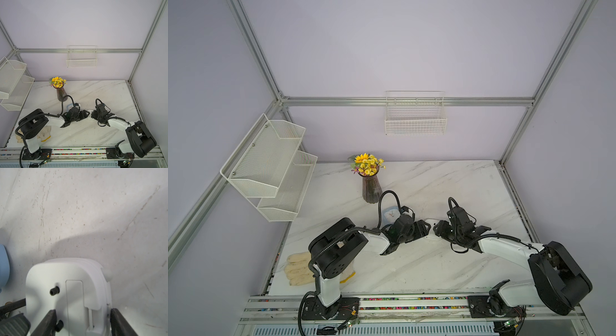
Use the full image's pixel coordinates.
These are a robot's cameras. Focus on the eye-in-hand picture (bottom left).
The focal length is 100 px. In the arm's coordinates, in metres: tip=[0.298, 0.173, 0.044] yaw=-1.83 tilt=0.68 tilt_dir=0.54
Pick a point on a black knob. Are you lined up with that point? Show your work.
Black knob: pixel (54, 291)
Going straight down, the gripper lands at: (83, 314)
Error right in the picture ≈ -0.018 m
Error up in the picture ≈ 0.022 m
Picture right, in the arm's axes = (cos(yaw), sin(yaw)) = (cos(-1.83), sin(-1.83)) = (-0.256, -0.967)
Picture up, in the arm's axes = (-sin(yaw), cos(yaw)) = (0.967, -0.256)
Move = error right × picture right + error up × picture up = -0.018 × (-0.256, -0.967) + 0.022 × (0.967, -0.256) = (0.026, 0.012) m
Target = tip + move = (0.298, 0.173) + (0.026, 0.012) = (0.324, 0.185) m
Length of the move = √(0.026² + 0.012²) = 0.029 m
Lined up (within 0.02 m)? 0.029 ≥ 0.02, so no
